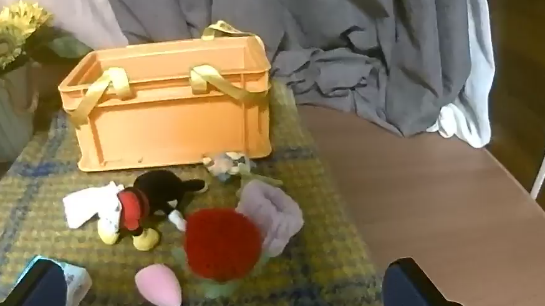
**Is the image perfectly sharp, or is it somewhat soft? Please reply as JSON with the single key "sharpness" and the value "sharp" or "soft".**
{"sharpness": "soft"}

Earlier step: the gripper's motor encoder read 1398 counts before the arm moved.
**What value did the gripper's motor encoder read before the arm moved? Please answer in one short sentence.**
The gripper's motor encoder read 1398 counts.

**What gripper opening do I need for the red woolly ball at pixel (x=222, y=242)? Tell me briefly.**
The red woolly ball at pixel (x=222, y=242): about 7.6 centimetres.

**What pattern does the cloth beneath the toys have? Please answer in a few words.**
A plaid (checked) pattern

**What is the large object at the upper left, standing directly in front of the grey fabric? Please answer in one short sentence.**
It is an orange storage box with yellow straps.

